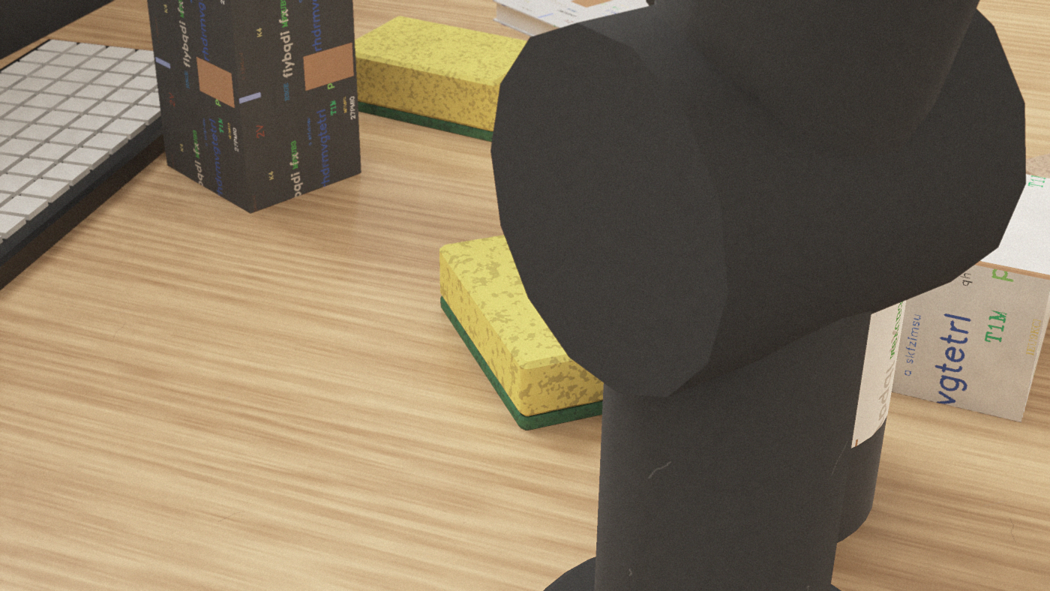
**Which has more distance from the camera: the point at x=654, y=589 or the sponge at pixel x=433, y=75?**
sponge at pixel x=433, y=75

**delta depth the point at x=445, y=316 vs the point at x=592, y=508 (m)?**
0.113

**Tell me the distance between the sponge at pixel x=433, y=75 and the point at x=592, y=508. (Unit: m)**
0.339

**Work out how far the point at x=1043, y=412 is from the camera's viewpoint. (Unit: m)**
0.573

